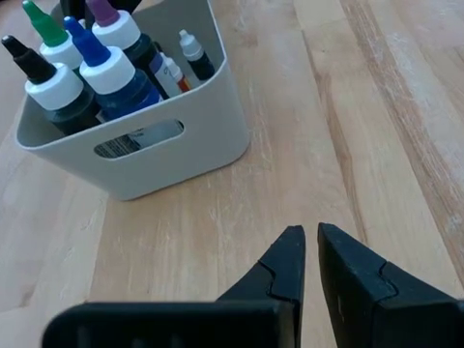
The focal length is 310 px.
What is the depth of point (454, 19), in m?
0.29
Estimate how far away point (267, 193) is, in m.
0.23
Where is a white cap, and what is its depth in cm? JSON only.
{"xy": [54, 93], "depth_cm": 18.1}
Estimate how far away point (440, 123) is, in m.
0.23
